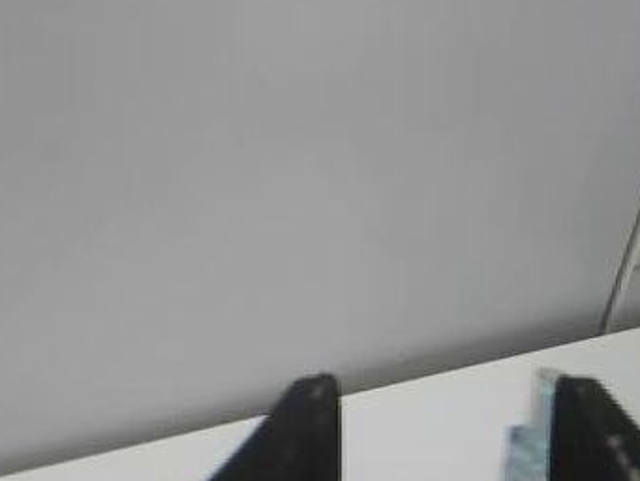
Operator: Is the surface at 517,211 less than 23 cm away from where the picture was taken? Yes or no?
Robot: No.
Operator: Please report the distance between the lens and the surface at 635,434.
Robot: 9.8 cm.
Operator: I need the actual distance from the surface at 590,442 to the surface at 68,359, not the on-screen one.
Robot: 21.7 cm.
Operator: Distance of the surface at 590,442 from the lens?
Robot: 9.7 cm.
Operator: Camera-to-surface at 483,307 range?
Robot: 34.5 cm.
